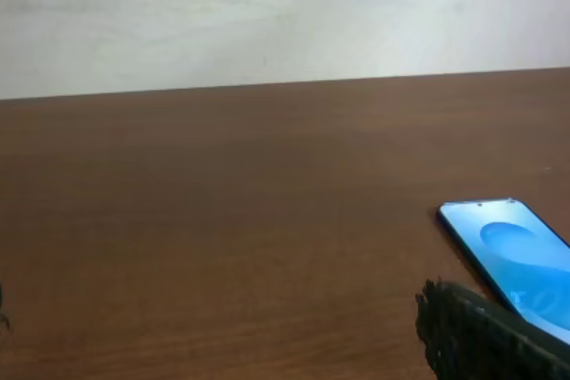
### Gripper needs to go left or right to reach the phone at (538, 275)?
Right, that's it.

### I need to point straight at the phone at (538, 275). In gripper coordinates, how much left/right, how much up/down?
Go 0.224 m to the right and 0.152 m down.

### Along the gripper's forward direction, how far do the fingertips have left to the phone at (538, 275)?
Approximately 0.173 m.

